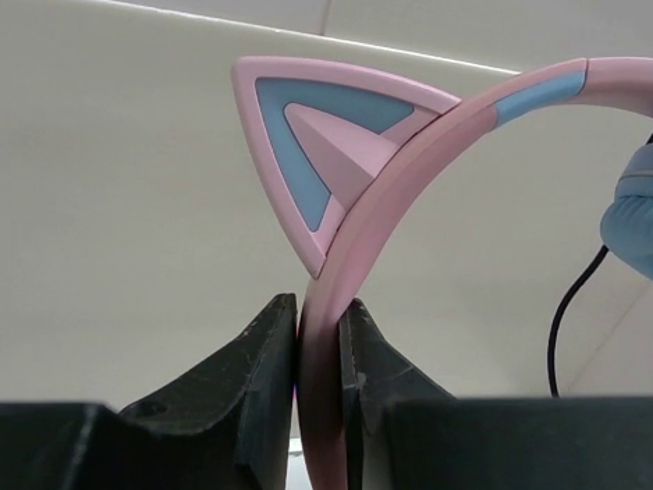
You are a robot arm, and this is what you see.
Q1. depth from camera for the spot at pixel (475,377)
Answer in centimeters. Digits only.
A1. 80.9

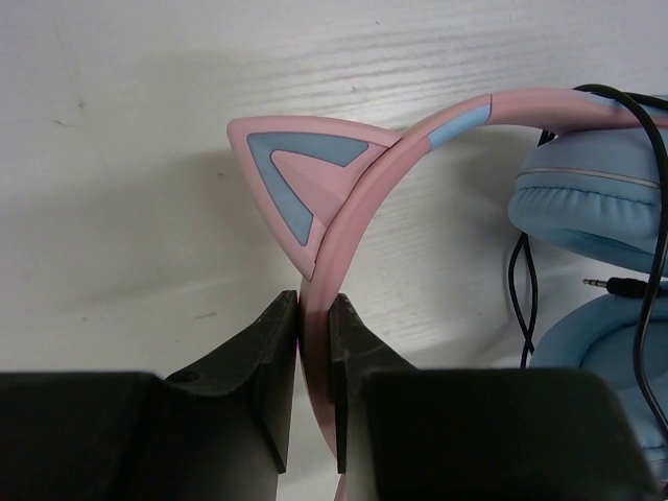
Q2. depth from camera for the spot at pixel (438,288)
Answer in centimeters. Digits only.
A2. 21.0

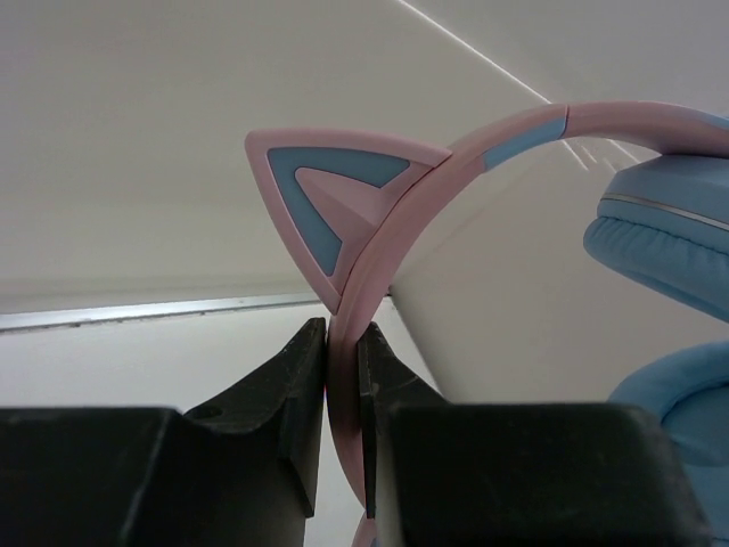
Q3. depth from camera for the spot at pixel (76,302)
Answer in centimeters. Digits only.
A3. 62.0

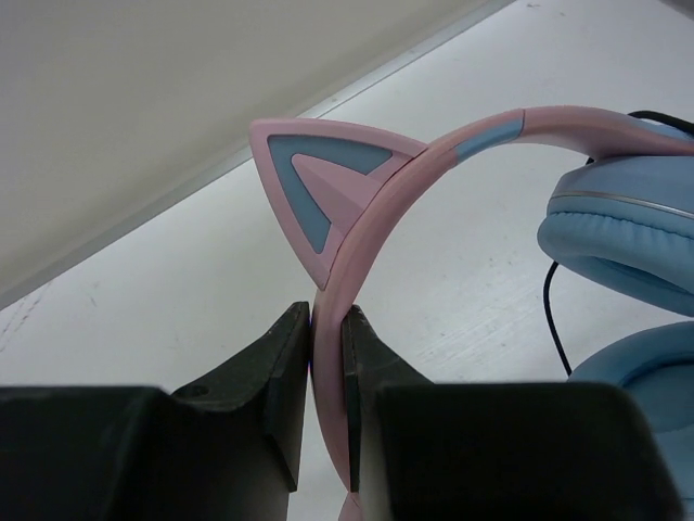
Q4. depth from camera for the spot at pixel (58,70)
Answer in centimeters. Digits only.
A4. 39.9

